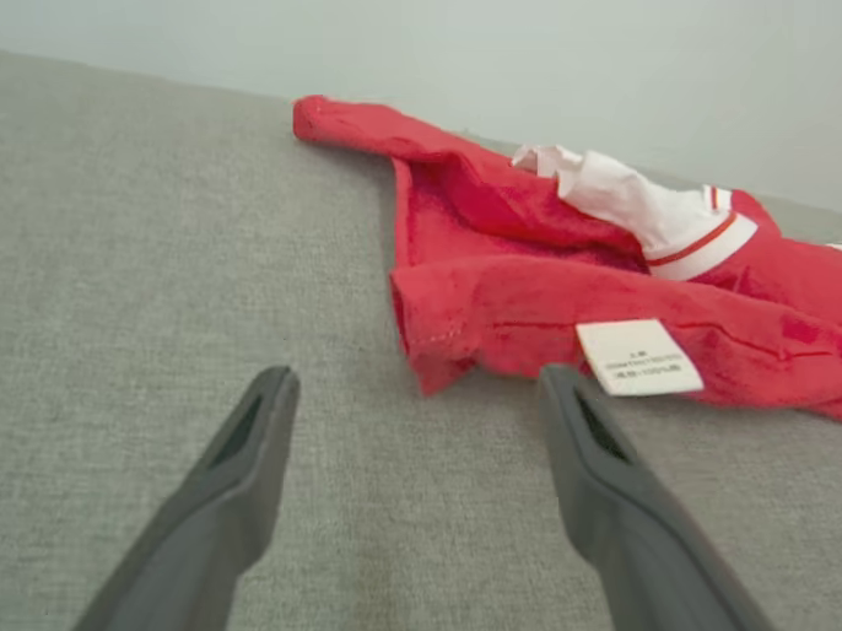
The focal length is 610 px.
Edge to edge, how wide is the white label? Tell me briefly.
The white label is approximately 26 millimetres in width.
Which is at less depth: the white label or the garment @ x=797, y=318? Answer in a sentence.
Of the garment @ x=797, y=318 and the white label, the one nearer the lens is the white label.
